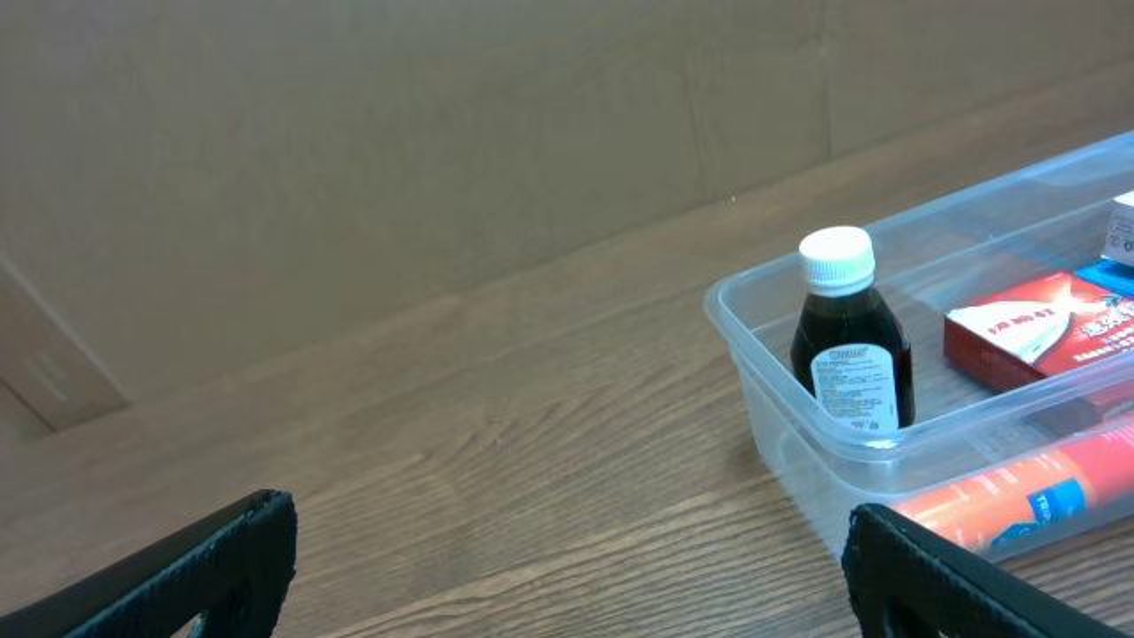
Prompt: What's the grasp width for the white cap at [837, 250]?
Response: 29 mm

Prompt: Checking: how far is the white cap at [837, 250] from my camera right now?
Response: 250 mm

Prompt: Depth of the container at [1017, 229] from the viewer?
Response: 309 mm

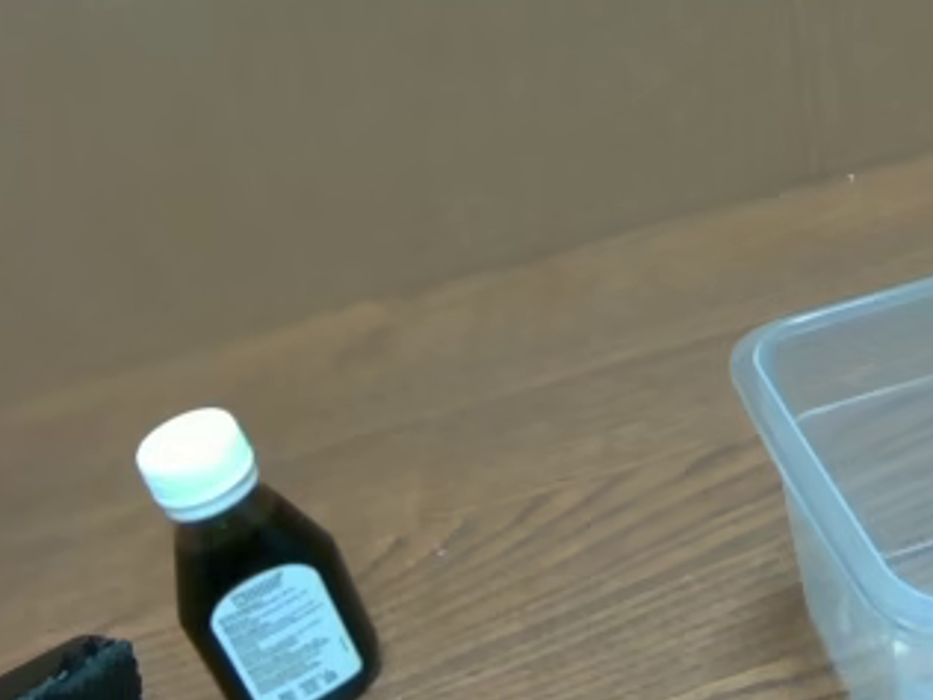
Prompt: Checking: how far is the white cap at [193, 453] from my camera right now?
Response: 276 mm

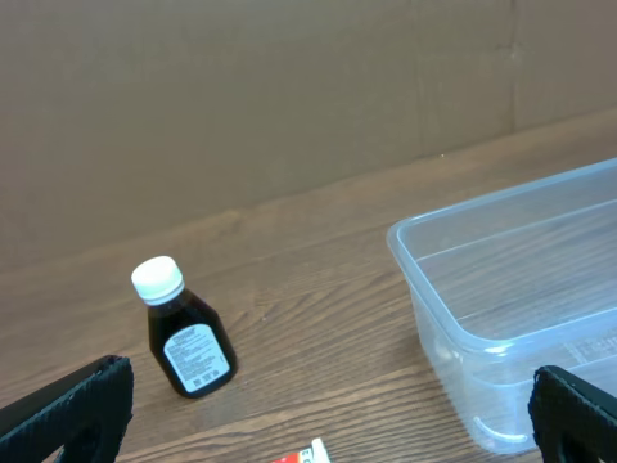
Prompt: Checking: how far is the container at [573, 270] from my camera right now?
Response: 349 mm

